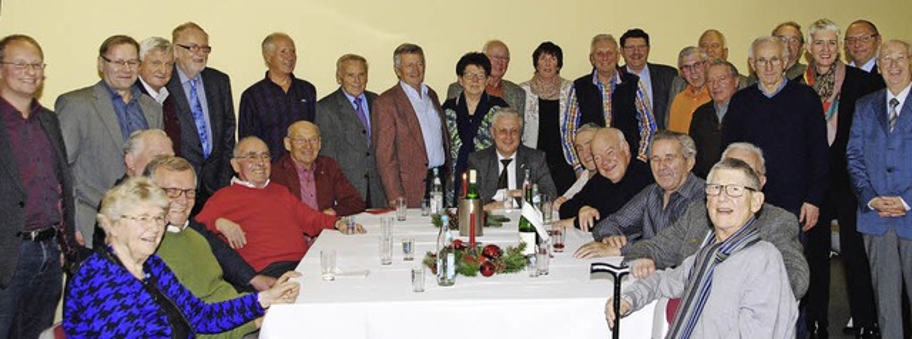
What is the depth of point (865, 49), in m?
5.695
